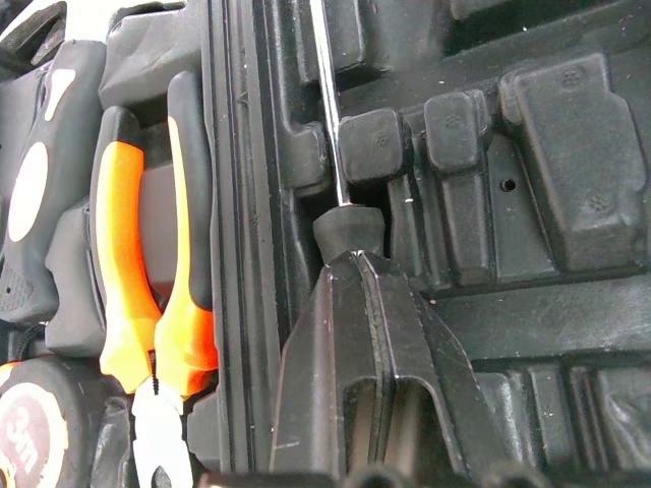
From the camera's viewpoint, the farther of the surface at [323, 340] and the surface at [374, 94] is the surface at [374, 94].
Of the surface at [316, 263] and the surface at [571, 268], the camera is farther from the surface at [316, 263].
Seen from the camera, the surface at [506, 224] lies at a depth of 9.5 centimetres.
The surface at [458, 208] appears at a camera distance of 9.6 centimetres.
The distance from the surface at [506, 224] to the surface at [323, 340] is 5.6 centimetres.
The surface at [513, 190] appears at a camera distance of 9.6 centimetres.
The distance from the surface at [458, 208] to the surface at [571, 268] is 2.7 centimetres.
